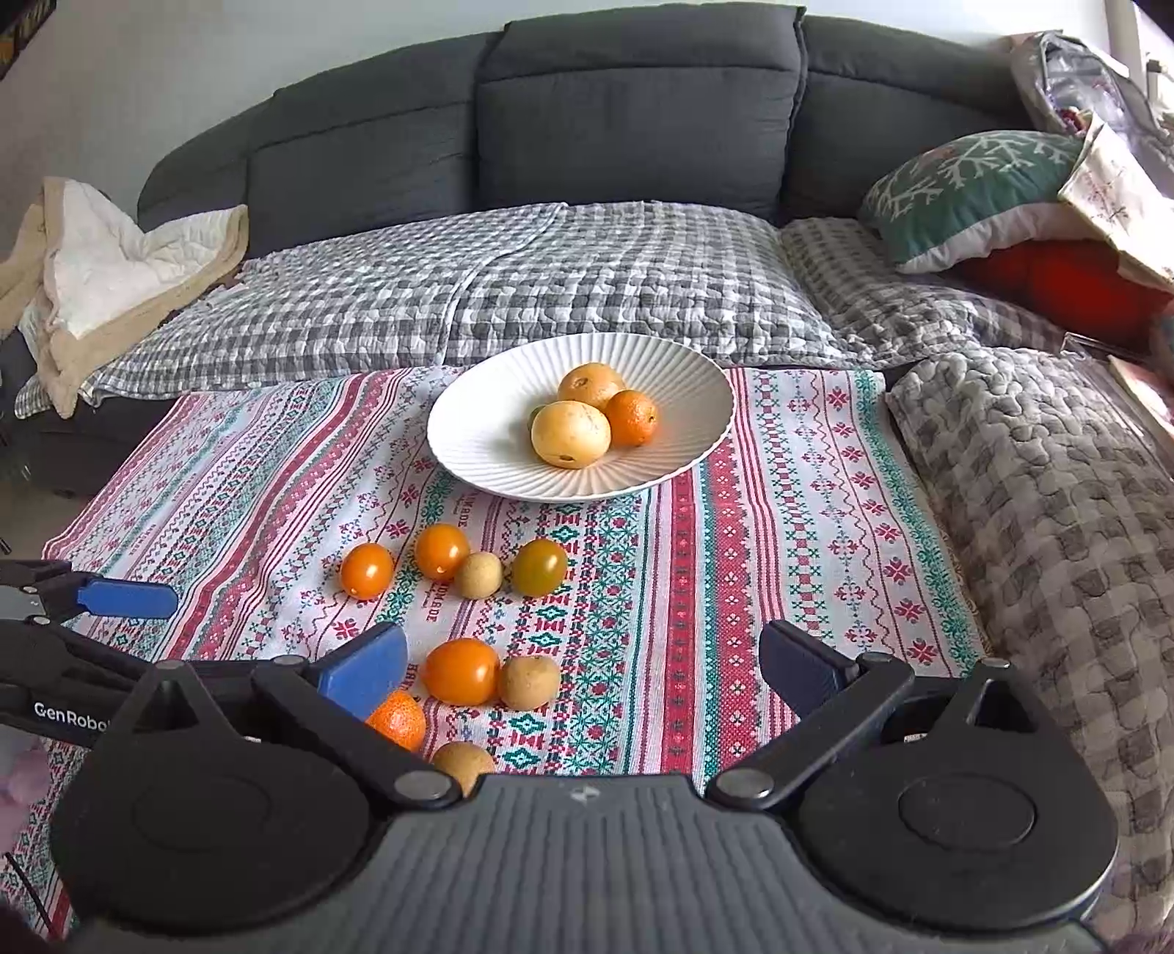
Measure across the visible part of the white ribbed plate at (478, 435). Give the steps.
True span ≈ 20.6 cm
Edges: (428, 441), (731, 394)
Span in the image = √((731 − 428)² + (441 − 394)²) = 307 px
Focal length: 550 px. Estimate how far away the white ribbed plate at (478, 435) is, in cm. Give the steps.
Depth = focal length × true span ÷ span in the image = 550 × 20.6 ÷ 307 = 36.9 cm
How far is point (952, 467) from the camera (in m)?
0.314
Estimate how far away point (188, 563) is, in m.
0.335
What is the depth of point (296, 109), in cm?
89.0
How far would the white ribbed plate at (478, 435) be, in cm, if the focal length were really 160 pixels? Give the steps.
Depth = focal length × true span ÷ span in the image = 160 × 20.6 ÷ 307 = 10.7 cm
